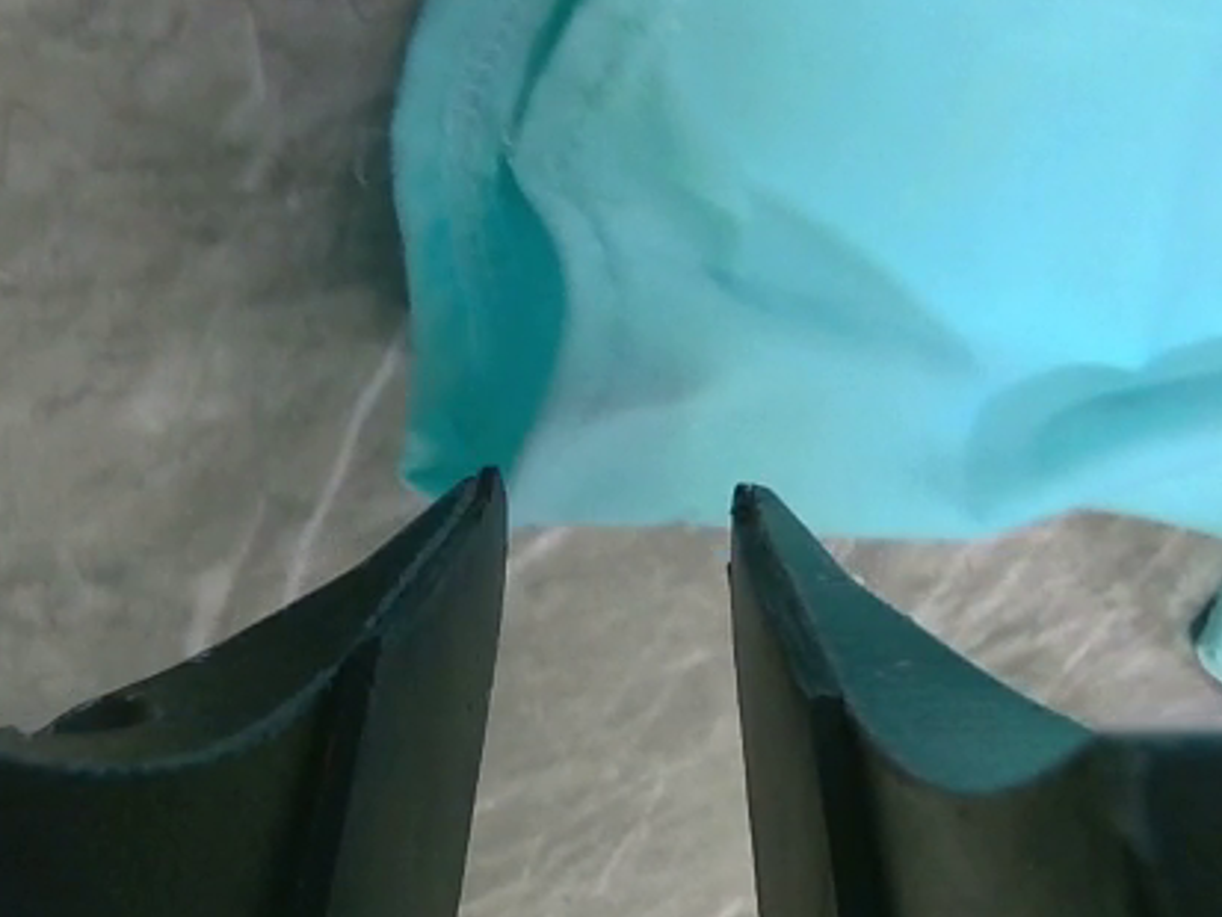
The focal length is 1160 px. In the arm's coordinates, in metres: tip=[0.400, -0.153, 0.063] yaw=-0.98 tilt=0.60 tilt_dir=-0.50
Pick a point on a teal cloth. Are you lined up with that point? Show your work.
Teal cloth: pixel (998, 93)
Where the gripper would land if lowered straight down: (474, 332)
Offset right in the picture ≈ 0.104 m
Offset up in the picture ≈ 0.021 m
Picture right, in the arm's axes = (cos(yaw), sin(yaw)) = (cos(-0.98), sin(-0.98)) = (0.557, -0.830)
Picture up, in the arm's axes = (-sin(yaw), cos(yaw)) = (0.830, 0.557)
Move = offset right · picture right + offset up · picture up = 0.104 · (0.557, -0.830) + 0.021 · (0.830, 0.557) = (0.075, -0.075) m
New position = tip + move = (0.400, -0.153) + (0.075, -0.075) = (0.475, -0.228) m
Distance to move = √(0.075² + (-0.075)²) = 0.106 m
Lined up (within 0.02 m)? 0.106 ≥ 0.02, so no
